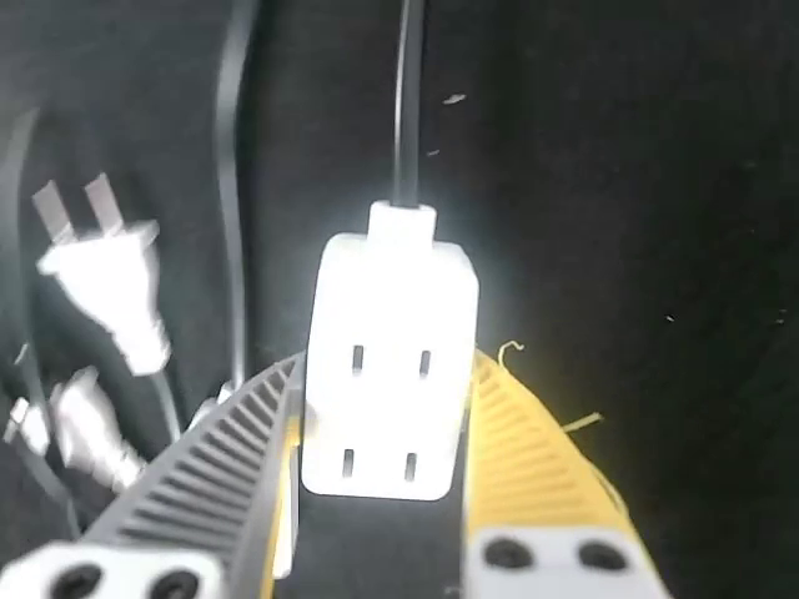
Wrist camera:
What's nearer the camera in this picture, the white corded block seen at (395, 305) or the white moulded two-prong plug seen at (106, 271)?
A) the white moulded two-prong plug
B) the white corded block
B
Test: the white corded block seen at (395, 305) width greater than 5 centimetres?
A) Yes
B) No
B
